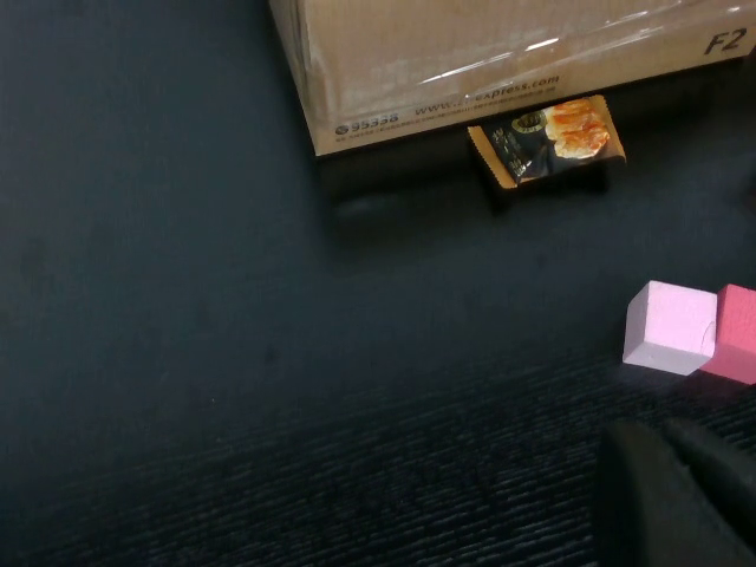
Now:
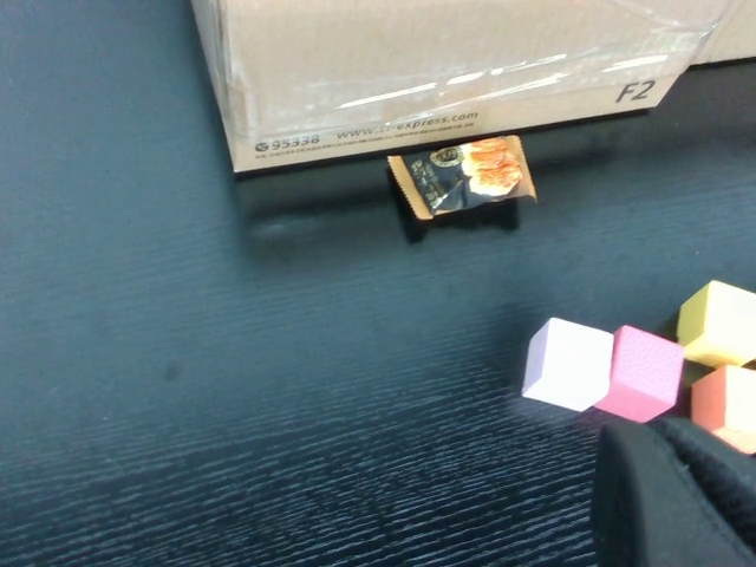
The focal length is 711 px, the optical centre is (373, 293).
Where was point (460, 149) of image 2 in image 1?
[542, 113]
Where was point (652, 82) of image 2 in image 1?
[743, 30]
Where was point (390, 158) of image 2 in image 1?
[470, 129]
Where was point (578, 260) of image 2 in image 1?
[673, 220]
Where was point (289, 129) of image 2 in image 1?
[368, 110]
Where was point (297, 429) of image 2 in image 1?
[394, 405]
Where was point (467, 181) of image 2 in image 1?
[551, 146]
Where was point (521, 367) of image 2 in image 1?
[620, 334]
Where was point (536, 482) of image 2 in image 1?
hidden
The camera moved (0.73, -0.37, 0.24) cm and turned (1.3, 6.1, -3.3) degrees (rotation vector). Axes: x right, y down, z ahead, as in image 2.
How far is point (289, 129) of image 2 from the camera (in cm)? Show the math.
Same point in image 1: (368, 110)
Lens distortion: small
Corrected for the turn = (368, 110) rotated by (-1.3, -6.1, 3.3) degrees = (302, 124)
Disparity in x = 302 - 289 = 13 px
Pixels from centre = 302 - 373 = -71 px
Depth = (focal length * move right - pixels from centre * move ahead) / disparity = (711 * 0.73 - (-71) * 0.24) / 13 = (519.03 - (-17.04)) / 13 = 536.07 / 13 = 41.2 cm
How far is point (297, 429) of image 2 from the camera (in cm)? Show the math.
Same point in image 1: (394, 405)
Lens distortion: small
Corrected for the turn = (394, 405) rotated by (-1.3, -6.1, 3.3) degrees = (311, 421)
Disparity in x = 311 - 297 = 14 px
Pixels from centre = 311 - 373 = -62 px
Depth = (focal length * move right - pixels from centre * move ahead) / disparity = (711 * 0.73 - (-62) * 0.24) / 14 = (519.03 - (-14.88)) / 14 = 533.91 / 14 = 38.1 cm
